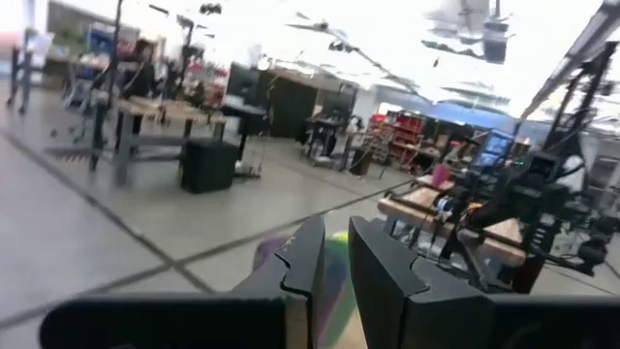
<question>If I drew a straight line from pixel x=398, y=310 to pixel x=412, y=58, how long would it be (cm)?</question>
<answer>662</answer>
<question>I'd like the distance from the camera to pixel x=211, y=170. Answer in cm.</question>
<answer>424</answer>
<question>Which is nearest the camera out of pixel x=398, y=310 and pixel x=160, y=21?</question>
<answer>pixel x=398, y=310</answer>
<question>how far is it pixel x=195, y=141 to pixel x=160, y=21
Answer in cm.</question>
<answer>222</answer>
